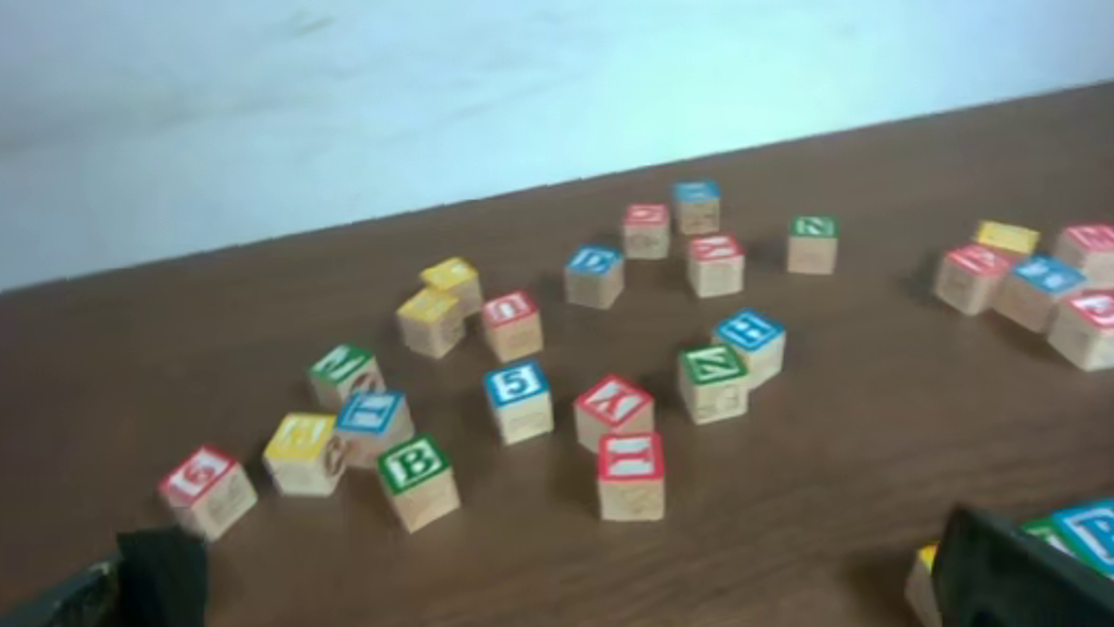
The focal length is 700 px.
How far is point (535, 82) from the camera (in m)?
0.590
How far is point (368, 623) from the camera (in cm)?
31.4
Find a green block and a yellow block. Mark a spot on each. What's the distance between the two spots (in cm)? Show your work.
Green block: pixel (411, 462), depth ≈ 34.8 cm
Yellow block: pixel (301, 439), depth ≈ 37.0 cm
Difference in the image plane ≈ 6.3 cm
Depth difference = 37.0 − 34.8 = 2.2 cm
Total distance = √(difference in the image plane² + depth difference²) = √(6.3² + 2.2²) = 6.7 cm
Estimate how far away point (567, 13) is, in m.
0.562
